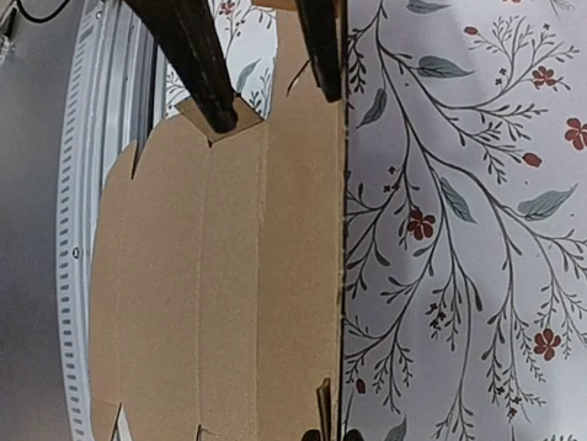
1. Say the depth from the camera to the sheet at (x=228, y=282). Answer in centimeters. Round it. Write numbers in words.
Twenty-six centimetres
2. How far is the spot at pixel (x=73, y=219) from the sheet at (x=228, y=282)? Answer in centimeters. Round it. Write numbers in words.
Twenty-one centimetres
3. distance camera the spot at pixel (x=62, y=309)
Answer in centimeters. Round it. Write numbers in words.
Thirty-seven centimetres
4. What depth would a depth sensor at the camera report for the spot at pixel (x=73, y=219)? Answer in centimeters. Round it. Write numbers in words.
Thirty-eight centimetres
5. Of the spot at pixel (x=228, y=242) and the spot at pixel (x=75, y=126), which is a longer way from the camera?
The spot at pixel (x=75, y=126)
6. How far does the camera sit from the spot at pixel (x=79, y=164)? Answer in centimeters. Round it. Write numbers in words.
Thirty-eight centimetres
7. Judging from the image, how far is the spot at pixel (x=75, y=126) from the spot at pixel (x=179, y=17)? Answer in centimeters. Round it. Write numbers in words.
Thirty-eight centimetres
